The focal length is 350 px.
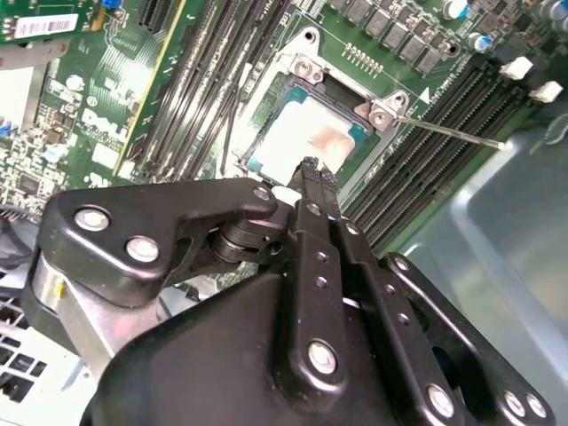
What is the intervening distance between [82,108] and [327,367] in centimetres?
19.4

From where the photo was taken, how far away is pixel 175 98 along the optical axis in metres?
0.182

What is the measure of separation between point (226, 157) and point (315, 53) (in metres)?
0.072

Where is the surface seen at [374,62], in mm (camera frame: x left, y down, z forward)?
(-45, -73, 172)

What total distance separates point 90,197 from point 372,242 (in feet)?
0.597

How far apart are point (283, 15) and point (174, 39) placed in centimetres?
5.2

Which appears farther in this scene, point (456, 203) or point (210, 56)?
point (456, 203)

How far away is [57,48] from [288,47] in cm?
10.1

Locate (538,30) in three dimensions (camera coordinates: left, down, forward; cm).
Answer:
(-11.9, -8.4, 16.2)

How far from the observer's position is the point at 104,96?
0.613 feet

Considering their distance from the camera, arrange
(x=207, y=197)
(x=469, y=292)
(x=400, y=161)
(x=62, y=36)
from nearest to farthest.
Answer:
(x=207, y=197)
(x=62, y=36)
(x=469, y=292)
(x=400, y=161)

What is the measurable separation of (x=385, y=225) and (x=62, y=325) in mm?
183

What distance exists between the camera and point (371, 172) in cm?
20.2

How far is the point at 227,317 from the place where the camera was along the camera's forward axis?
0.069 meters

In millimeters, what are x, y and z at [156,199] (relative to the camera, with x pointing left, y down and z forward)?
(30, -3, 85)

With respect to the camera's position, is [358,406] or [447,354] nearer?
[358,406]

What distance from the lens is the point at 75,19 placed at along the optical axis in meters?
0.142

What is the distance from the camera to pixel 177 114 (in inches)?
7.34

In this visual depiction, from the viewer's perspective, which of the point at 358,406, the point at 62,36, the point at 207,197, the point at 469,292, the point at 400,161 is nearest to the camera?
the point at 358,406

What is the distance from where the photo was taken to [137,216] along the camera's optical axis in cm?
7.6

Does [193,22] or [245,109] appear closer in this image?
[193,22]

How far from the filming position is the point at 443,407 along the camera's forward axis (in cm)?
6.4

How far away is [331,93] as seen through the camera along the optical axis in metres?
0.180
